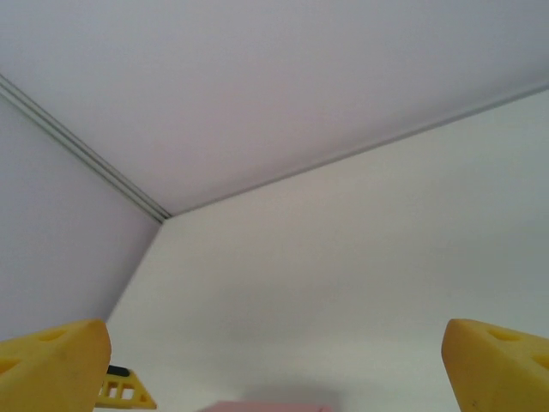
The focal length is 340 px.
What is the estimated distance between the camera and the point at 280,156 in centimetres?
71.1

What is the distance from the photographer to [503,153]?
420mm

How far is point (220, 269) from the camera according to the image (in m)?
0.640

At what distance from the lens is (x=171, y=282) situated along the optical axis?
71.9 centimetres

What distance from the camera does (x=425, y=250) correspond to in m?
0.401

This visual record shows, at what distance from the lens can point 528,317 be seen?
0.297 metres

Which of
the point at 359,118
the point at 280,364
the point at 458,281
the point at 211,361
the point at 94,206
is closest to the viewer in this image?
the point at 458,281

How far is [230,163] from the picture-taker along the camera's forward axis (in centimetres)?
76.8

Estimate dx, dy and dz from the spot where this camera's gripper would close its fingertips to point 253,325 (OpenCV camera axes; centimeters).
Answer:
(-3.4, 14.2, 40.1)

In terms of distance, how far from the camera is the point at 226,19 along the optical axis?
1.656 ft

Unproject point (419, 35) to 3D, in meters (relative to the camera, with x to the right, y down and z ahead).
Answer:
(0.199, -0.235, 0.458)

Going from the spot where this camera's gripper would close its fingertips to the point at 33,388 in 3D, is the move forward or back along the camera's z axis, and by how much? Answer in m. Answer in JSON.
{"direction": "back", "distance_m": 0.028}

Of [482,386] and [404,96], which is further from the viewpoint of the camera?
[404,96]

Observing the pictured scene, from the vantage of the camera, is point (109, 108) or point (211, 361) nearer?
point (211, 361)

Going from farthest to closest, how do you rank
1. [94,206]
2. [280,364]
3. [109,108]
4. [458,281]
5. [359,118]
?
[94,206] > [109,108] > [359,118] > [280,364] > [458,281]

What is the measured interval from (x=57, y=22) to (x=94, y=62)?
0.260ft

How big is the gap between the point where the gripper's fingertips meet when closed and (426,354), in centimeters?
29.9

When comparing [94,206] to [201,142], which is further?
[94,206]

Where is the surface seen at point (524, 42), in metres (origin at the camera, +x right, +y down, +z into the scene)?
(0.326, -0.214, 0.435)

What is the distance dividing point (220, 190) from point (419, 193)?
520 mm

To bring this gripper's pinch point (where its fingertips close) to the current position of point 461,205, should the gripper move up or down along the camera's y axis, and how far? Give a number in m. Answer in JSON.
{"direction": "up", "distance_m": 0.036}

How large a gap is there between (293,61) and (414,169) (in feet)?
0.832

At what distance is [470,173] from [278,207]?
0.336 metres

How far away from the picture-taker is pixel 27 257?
28.76 inches

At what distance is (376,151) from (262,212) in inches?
9.83

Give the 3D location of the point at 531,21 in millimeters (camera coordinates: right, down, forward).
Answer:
(320, -230, 416)

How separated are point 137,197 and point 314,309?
66.9 centimetres
